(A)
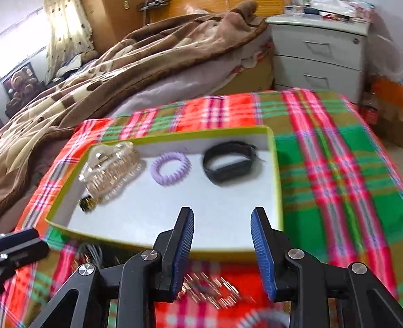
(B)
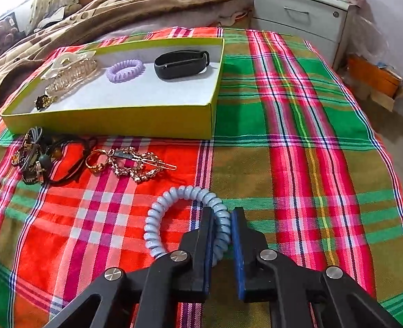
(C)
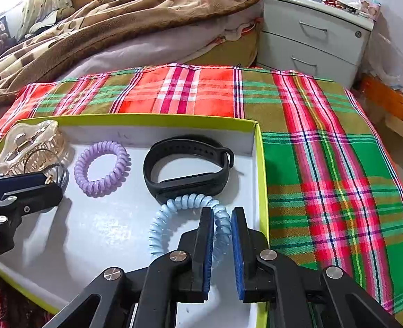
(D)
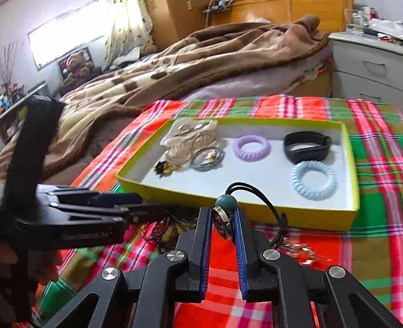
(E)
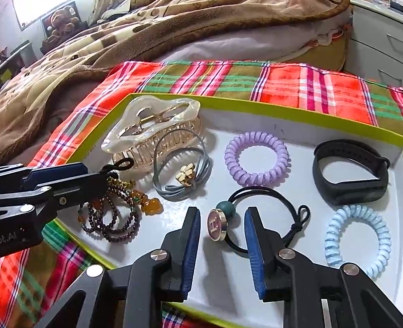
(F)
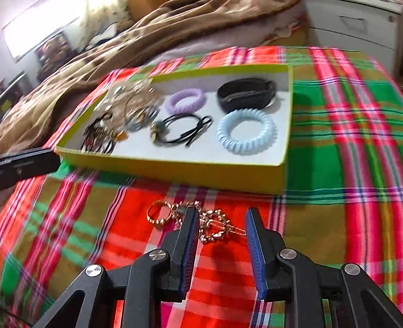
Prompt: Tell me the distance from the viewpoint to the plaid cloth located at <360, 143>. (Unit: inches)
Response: 5.7in.

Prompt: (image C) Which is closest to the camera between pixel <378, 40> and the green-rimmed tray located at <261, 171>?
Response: The green-rimmed tray located at <261, 171>.

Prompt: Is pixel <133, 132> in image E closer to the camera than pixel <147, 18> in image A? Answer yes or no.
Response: Yes.

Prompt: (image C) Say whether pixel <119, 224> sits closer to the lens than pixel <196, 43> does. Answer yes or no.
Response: Yes.

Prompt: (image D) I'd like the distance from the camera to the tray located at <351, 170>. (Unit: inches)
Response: 7.0in.

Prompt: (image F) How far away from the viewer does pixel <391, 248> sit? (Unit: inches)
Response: 3.5in.

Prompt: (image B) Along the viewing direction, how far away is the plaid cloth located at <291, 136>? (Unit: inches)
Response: 6.4in.

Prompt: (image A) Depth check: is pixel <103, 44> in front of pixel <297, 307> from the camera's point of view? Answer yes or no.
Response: No.

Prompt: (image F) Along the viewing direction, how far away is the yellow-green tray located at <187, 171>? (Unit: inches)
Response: 6.1in.

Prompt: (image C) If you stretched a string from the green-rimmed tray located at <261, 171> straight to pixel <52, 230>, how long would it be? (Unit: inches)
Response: 6.4in.

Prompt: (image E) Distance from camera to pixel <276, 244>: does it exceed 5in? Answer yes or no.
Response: No.

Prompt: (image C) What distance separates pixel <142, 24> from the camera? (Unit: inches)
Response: 18.0in.

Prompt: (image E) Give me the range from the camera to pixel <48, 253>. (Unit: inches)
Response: 5.7in.

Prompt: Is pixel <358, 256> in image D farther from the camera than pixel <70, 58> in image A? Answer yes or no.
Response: No.

